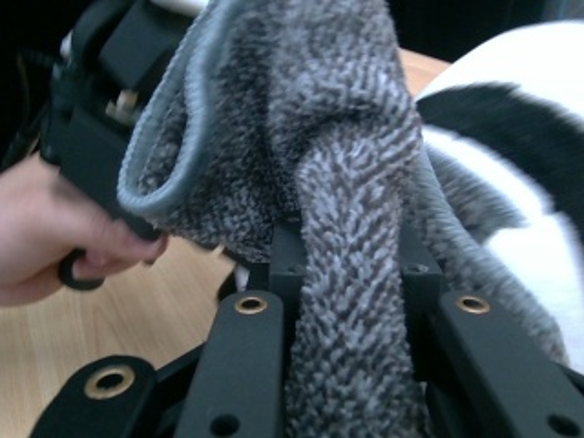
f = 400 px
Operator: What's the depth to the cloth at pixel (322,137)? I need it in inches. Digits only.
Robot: 3.1
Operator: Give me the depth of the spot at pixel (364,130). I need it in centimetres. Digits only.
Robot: 7.7
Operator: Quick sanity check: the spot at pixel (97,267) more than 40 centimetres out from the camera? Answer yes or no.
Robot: no
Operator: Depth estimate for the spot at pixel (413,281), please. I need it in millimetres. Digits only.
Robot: 73
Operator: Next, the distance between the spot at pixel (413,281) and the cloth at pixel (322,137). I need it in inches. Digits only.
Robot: 1.3
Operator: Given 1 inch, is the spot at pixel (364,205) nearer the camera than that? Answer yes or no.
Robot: no
